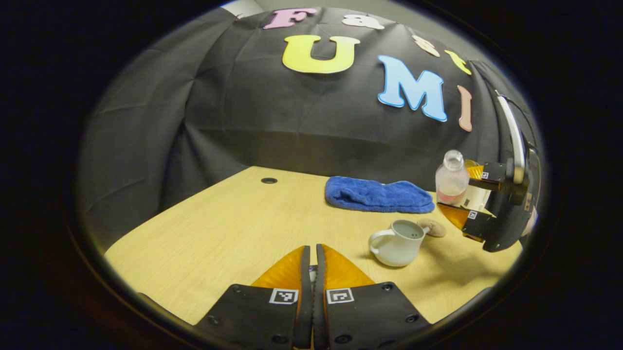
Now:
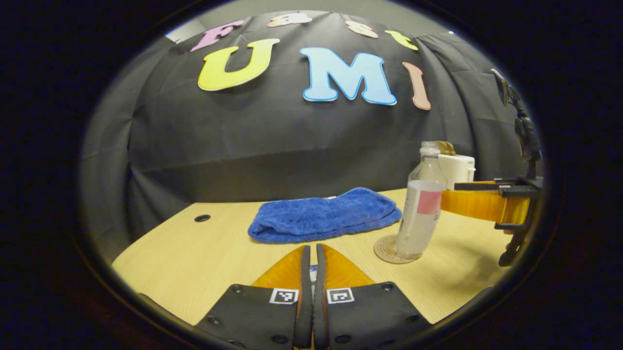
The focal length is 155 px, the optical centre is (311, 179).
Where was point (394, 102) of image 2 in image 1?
[445, 119]
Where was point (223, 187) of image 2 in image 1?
[290, 157]
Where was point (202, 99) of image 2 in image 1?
[285, 76]
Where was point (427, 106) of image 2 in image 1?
[469, 128]
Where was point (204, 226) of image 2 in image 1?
[274, 187]
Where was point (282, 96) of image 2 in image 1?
[360, 92]
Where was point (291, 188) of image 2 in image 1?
[351, 170]
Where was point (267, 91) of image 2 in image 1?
[347, 85]
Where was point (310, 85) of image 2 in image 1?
[384, 89]
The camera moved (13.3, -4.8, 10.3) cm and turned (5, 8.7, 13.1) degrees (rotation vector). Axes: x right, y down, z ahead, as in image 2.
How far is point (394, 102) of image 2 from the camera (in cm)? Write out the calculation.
Match in image 1: (445, 119)
Lens distortion: too large to triangulate
Depth ≈ 51.3 cm
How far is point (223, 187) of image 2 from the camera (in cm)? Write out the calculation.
Match in image 1: (290, 157)
Lens distortion: too large to triangulate
Depth ≈ 51.6 cm
